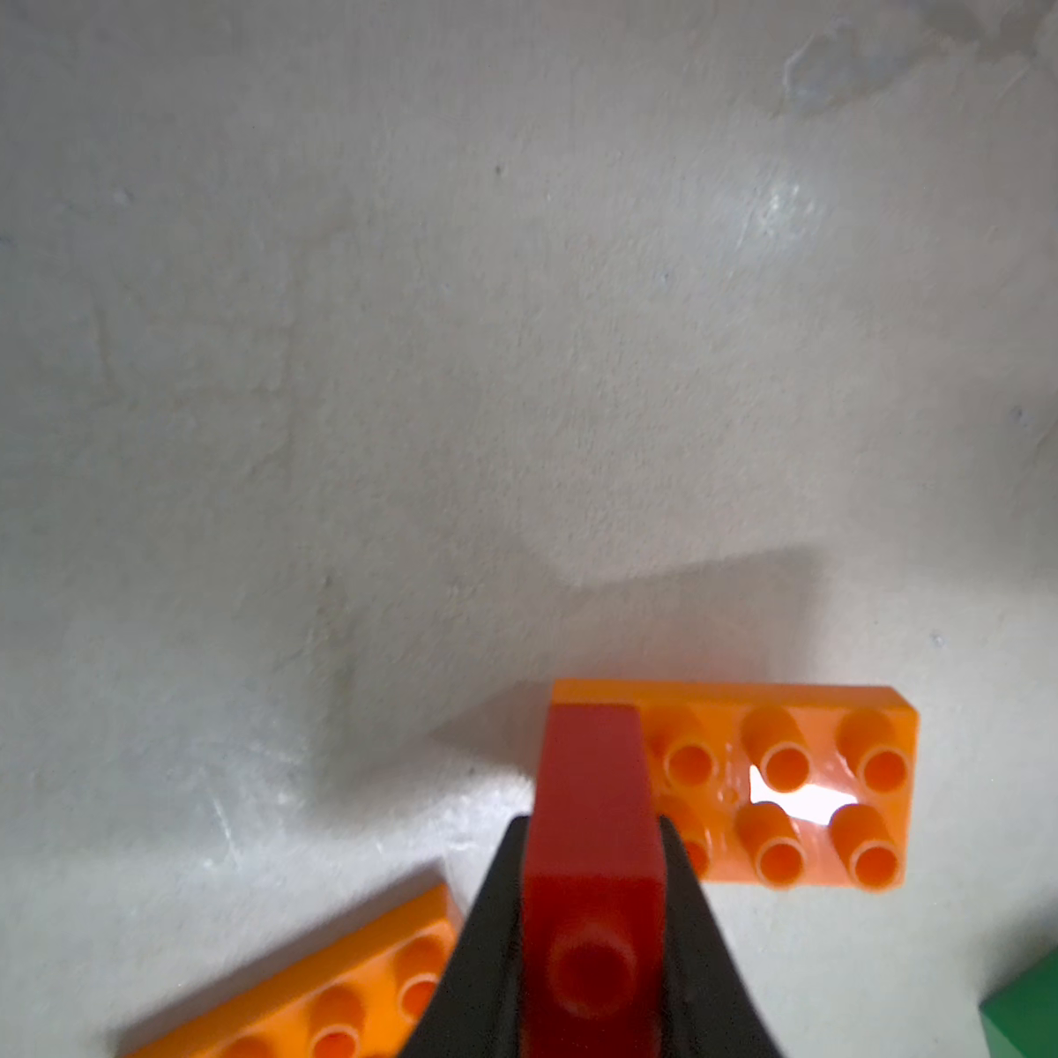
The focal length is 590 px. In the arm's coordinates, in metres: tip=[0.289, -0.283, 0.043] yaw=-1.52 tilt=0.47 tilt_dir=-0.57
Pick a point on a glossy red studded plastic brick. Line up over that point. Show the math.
Glossy red studded plastic brick: at (592, 778)
Where the gripper would land: (564, 772)
Offset right in the image ≈ -0.004 m
Offset up in the image ≈ 0.017 m
Image right, in the arm's axes = (cos(yaw), sin(yaw)) = (cos(-1.52), sin(-1.52)) = (0.051, -0.999)
Image up, in the arm's axes = (-sin(yaw), cos(yaw)) = (0.999, 0.051)
Move = offset right * image right + offset up * image up = -0.004 * (0.051, -0.999) + 0.017 * (0.999, 0.051) = (0.017, 0.005) m
Target = tip + move = (0.289, -0.283) + (0.017, 0.005) = (0.306, -0.278) m
Distance to move = sqrt(0.017^2 + 0.005^2) = 0.018 m
Lined up already (within 0.02 m)? 0.018 < 0.02, so yes
